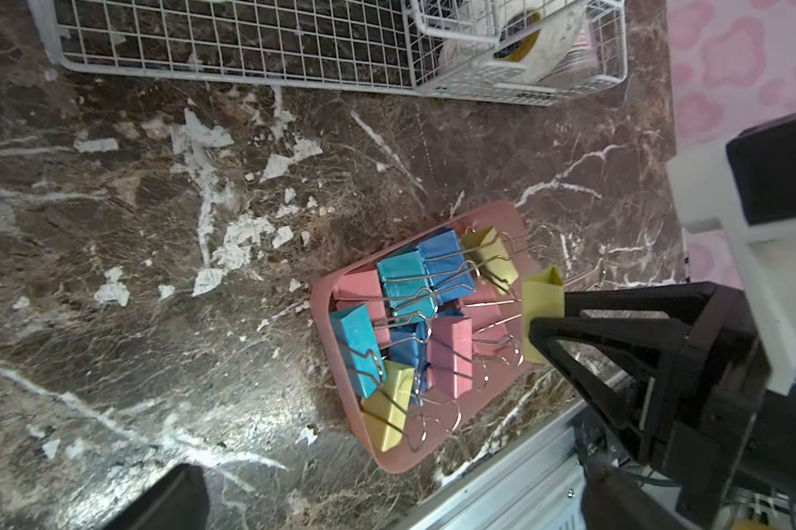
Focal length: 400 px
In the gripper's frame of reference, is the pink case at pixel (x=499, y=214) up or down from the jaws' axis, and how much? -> 4.0 cm down
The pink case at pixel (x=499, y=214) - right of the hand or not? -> yes
